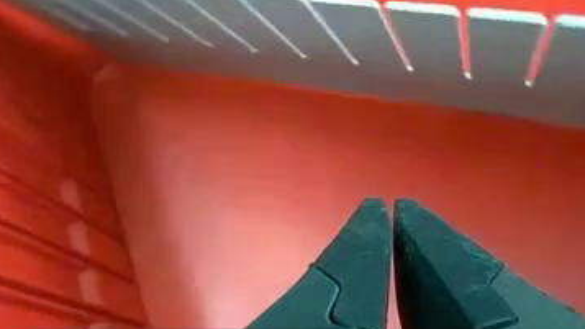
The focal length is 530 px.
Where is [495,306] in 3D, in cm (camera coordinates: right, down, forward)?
(2.4, 1.7, 6.2)

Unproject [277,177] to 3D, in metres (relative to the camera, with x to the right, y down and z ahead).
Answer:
(-0.006, 0.006, 0.260)

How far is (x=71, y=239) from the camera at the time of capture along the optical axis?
23.7 centimetres

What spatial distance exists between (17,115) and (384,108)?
0.165m

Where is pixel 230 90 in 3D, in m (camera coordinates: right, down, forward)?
(-0.032, -0.039, 0.286)

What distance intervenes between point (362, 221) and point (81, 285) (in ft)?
0.563

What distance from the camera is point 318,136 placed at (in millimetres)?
262

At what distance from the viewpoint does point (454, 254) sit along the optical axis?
0.077 meters

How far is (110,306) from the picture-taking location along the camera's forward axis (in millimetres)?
237

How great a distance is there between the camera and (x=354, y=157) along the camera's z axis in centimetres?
25.4

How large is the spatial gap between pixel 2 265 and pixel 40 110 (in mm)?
87

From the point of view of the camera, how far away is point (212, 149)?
0.898 ft

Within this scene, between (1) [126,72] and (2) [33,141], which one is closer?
(2) [33,141]

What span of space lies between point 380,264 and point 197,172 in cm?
20.5

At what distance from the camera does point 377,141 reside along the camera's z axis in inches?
10.03

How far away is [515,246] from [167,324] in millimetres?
156

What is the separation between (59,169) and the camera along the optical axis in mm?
251

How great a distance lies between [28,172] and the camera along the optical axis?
23.0 cm

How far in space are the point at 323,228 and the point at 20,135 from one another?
0.135 metres
